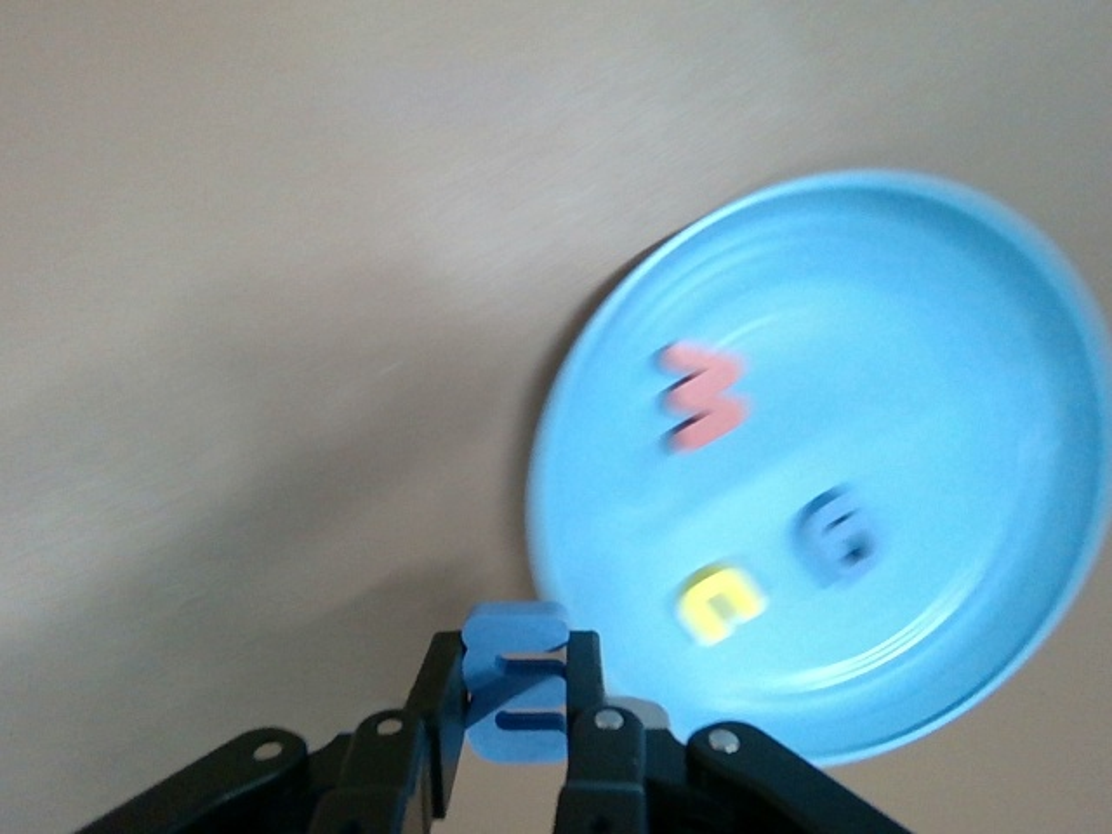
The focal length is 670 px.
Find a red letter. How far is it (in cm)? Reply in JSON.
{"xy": [702, 398], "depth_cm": 22.0}
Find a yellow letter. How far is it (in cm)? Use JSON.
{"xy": [720, 600], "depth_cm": 23.4}
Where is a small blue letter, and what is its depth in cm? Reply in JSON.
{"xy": [515, 683], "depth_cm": 15.0}
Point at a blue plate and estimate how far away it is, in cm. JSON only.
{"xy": [973, 311], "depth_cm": 22.5}
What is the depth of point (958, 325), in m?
0.227
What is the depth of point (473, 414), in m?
0.220
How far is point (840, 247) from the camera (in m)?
0.215
